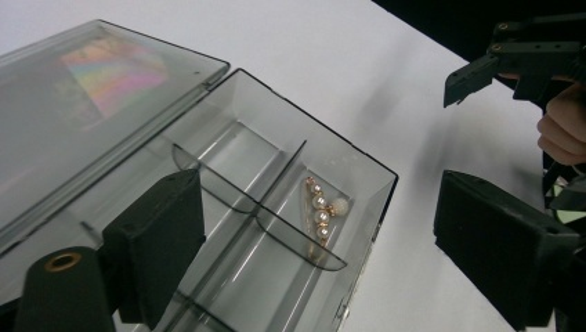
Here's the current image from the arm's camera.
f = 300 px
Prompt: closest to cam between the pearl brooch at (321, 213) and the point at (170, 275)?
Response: the point at (170, 275)

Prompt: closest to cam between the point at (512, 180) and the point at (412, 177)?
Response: the point at (412, 177)

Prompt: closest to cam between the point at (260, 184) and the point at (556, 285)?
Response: the point at (556, 285)

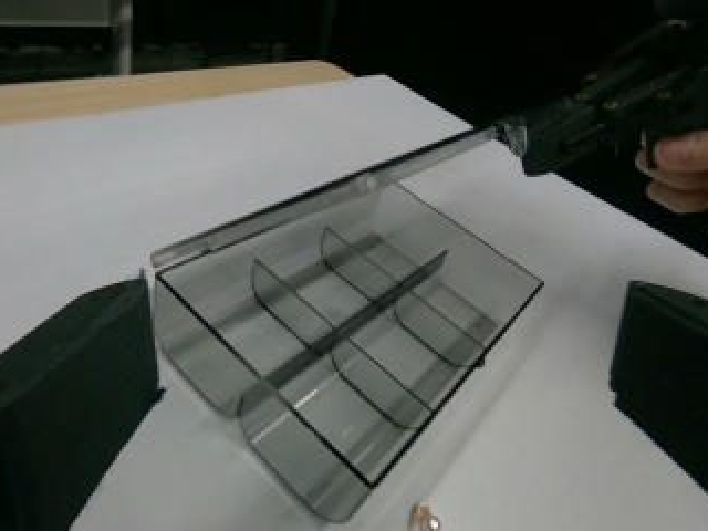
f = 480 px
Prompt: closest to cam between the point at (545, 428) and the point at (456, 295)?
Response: the point at (545, 428)

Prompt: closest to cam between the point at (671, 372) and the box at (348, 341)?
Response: the point at (671, 372)

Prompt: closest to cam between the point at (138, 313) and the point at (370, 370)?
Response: the point at (138, 313)

